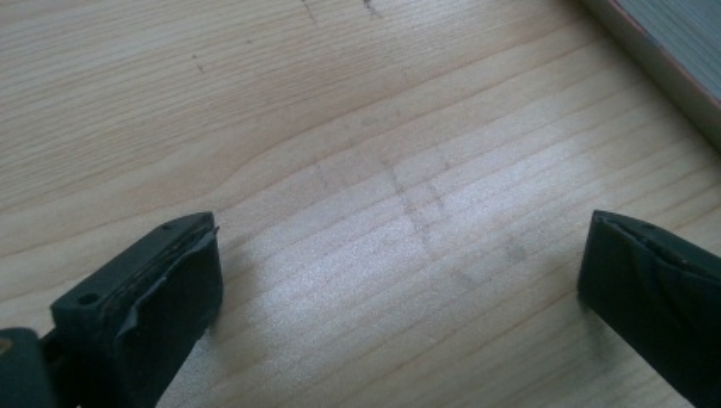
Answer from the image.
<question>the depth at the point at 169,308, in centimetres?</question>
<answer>Close to 6.6 centimetres.</answer>
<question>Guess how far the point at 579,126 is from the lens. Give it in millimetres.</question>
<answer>I'd estimate 114 millimetres.</answer>
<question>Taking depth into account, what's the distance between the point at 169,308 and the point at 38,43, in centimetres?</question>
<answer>roughly 12.6 centimetres</answer>
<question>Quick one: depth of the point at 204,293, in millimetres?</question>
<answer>Around 78 millimetres.</answer>
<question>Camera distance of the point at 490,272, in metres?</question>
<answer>0.099 metres.</answer>
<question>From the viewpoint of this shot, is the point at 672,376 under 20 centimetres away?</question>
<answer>Yep</answer>
